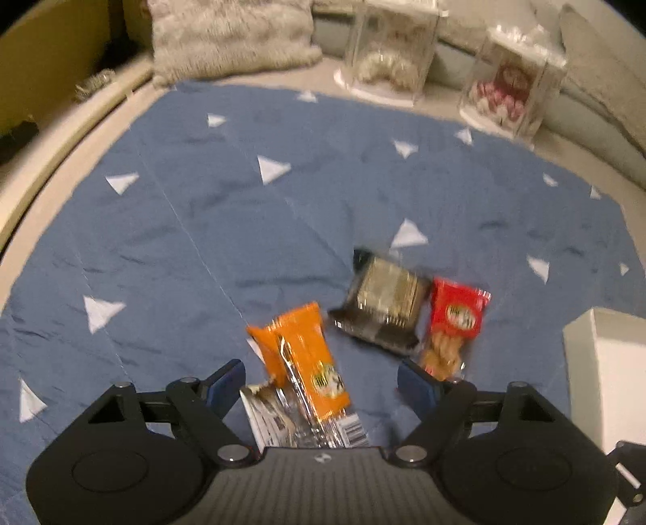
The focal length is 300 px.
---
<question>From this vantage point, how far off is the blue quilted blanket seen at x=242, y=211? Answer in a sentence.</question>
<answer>Relative to the camera, the blue quilted blanket seen at x=242, y=211 sits at a depth of 11.0 in.</answer>
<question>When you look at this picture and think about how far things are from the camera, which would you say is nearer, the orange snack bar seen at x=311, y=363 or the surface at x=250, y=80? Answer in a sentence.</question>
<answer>Looking at the orange snack bar seen at x=311, y=363 and the surface at x=250, y=80, what sits nearer the lens is the orange snack bar seen at x=311, y=363.</answer>
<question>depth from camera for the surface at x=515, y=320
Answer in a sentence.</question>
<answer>Relative to the camera, the surface at x=515, y=320 sits at a depth of 10.3 in.</answer>
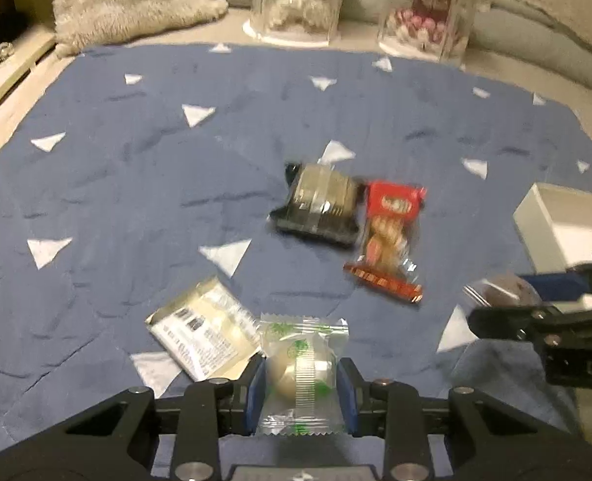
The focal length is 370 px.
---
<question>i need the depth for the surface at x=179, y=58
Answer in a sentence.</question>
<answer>The distance between the lens and the surface at x=179, y=58 is 18.9 in.</answer>
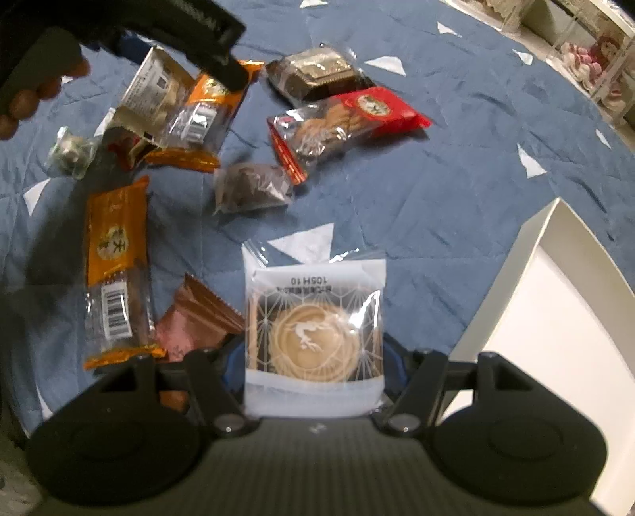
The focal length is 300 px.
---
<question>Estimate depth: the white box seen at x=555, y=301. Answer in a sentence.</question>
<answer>From the look of it, the white box seen at x=555, y=301 is 7.2 in from the camera.</answer>
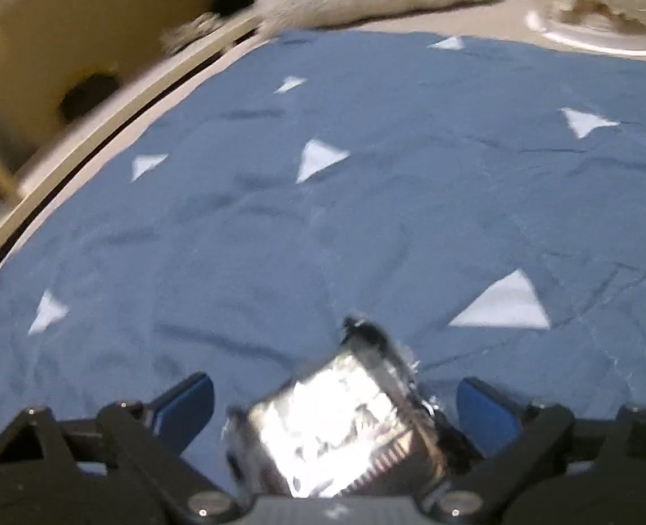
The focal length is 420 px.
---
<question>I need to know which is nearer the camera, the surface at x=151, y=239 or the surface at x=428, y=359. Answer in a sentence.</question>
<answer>From the camera's viewpoint, the closer of the surface at x=151, y=239 and the surface at x=428, y=359 is the surface at x=428, y=359.</answer>
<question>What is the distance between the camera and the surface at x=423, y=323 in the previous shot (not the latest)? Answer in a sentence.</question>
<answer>The distance from the camera to the surface at x=423, y=323 in the previous shot (not the latest) comes out to 7.0 in.</answer>
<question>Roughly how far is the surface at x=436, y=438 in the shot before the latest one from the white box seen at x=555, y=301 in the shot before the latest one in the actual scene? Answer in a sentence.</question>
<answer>In the real scene, the surface at x=436, y=438 in the shot before the latest one and the white box seen at x=555, y=301 in the shot before the latest one are separated by 8.4 in, point to point.</answer>
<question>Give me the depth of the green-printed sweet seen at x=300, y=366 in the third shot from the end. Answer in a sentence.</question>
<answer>The distance from the camera to the green-printed sweet seen at x=300, y=366 in the third shot from the end comes out to 5.5 in.</answer>
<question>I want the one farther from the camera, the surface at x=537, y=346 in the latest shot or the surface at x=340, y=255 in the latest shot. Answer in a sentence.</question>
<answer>Given the surface at x=537, y=346 in the latest shot and the surface at x=340, y=255 in the latest shot, the farther one from the lens is the surface at x=340, y=255 in the latest shot.</answer>
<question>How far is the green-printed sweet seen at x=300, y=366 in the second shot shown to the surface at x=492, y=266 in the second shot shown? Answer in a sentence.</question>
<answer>The estimated distance from the surface at x=492, y=266 in the second shot shown to the green-printed sweet seen at x=300, y=366 in the second shot shown is 10.1 in.</answer>
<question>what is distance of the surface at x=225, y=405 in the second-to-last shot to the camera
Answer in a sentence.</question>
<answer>The camera is separated from the surface at x=225, y=405 in the second-to-last shot by 2.5 in.</answer>
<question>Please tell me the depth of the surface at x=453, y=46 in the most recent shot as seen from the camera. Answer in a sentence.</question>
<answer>Relative to the camera, the surface at x=453, y=46 in the most recent shot sits at a depth of 13.7 in.</answer>
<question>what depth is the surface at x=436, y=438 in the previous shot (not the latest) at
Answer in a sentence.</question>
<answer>The camera sees the surface at x=436, y=438 in the previous shot (not the latest) at a depth of 2.0 in.</answer>
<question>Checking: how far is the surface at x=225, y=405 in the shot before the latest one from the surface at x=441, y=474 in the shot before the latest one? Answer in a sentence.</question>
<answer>Taking depth into account, the surface at x=225, y=405 in the shot before the latest one and the surface at x=441, y=474 in the shot before the latest one are 2.0 in apart.</answer>
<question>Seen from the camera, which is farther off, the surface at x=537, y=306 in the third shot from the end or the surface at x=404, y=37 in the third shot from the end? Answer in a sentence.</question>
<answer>Of the surface at x=537, y=306 in the third shot from the end and the surface at x=404, y=37 in the third shot from the end, the more remote from the camera is the surface at x=404, y=37 in the third shot from the end.</answer>
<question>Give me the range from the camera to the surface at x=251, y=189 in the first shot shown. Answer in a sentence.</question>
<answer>The scene depth at the surface at x=251, y=189 in the first shot shown is 11.6 in.</answer>
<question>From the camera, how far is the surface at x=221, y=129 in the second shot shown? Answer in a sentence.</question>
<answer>The scene depth at the surface at x=221, y=129 in the second shot shown is 15.2 in.</answer>
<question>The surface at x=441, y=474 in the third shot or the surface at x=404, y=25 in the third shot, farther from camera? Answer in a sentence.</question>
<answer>Between the surface at x=441, y=474 in the third shot and the surface at x=404, y=25 in the third shot, the greater distance from the camera belongs to the surface at x=404, y=25 in the third shot.</answer>
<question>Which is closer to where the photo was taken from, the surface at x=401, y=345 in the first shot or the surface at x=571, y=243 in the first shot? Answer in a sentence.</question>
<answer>Comparing the surface at x=401, y=345 in the first shot and the surface at x=571, y=243 in the first shot, the smaller distance from the camera belongs to the surface at x=401, y=345 in the first shot.</answer>
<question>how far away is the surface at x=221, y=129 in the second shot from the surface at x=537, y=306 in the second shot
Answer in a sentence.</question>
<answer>The vector from the surface at x=537, y=306 in the second shot to the surface at x=221, y=129 in the second shot has a length of 13.6 in.</answer>
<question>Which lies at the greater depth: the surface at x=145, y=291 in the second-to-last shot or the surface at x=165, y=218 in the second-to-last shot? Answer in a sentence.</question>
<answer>Comparing how far the surface at x=145, y=291 in the second-to-last shot and the surface at x=165, y=218 in the second-to-last shot are from the camera, the farther is the surface at x=165, y=218 in the second-to-last shot.</answer>
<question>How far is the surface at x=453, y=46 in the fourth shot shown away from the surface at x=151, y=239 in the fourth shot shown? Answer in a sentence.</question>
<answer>The 3D distance between the surface at x=453, y=46 in the fourth shot shown and the surface at x=151, y=239 in the fourth shot shown comes to 12.4 in.</answer>
